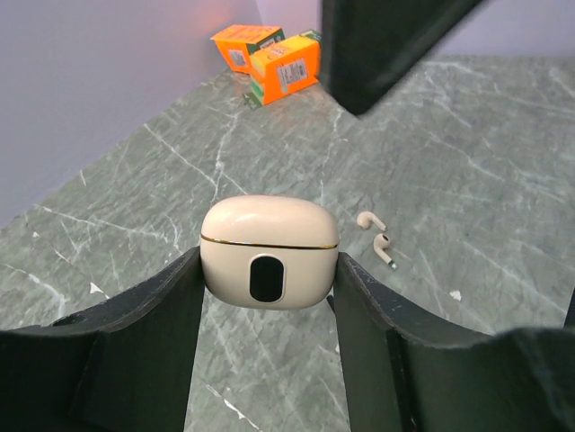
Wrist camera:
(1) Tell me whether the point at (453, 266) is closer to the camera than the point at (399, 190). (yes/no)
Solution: Yes.
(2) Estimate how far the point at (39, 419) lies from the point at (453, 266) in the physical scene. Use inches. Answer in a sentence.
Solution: Taking depth into account, the point at (453, 266) and the point at (39, 419) are 12 in apart.
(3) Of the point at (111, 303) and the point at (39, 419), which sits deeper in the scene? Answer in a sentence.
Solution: Between the point at (39, 419) and the point at (111, 303), the one that lies farther from the camera is the point at (111, 303).
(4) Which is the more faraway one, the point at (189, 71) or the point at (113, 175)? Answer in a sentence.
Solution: Ranking the point at (189, 71) and the point at (113, 175) by depth, the farther comes out as the point at (189, 71).
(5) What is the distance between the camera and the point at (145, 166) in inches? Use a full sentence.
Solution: The distance between the camera and the point at (145, 166) comes out to 23 in.
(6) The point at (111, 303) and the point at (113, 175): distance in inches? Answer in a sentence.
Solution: The vector from the point at (111, 303) to the point at (113, 175) has a length of 22 in.
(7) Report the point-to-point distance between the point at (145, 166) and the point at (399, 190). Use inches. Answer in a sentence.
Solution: Measured in 3D, the distance from the point at (145, 166) to the point at (399, 190) is 16 in.
